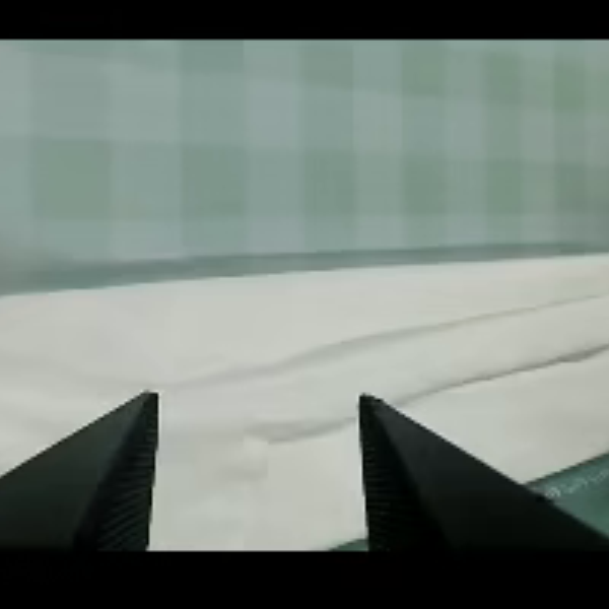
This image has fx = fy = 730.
Which one is deeper in the image, the surface at (7,284) or the surface at (330,162)? Reply in plain English.
=> That's the surface at (330,162).
Identify whichever of the surface at (105,382) and the surface at (336,388) lies farther from the camera. Reply in plain English.
=> The farther one is the surface at (336,388).
I'd like to know the distance between the surface at (485,62) and the surface at (80,74). Reply in plain English.
=> Roughly 27.8 cm in a straight line.
Estimate how far from the lens the surface at (80,74) is. Reply in plain English.
=> Around 33.4 cm.
Say the depth of the surface at (485,62). Reply in plain English.
=> It's about 49.1 cm away.
Find the distance between the surface at (336,388) and the surface at (105,382). Reply in plain English.
=> Roughly 14.1 cm.
The surface at (168,519) — depth? Reply in plain English.
=> It's roughly 36.9 cm from the lens.
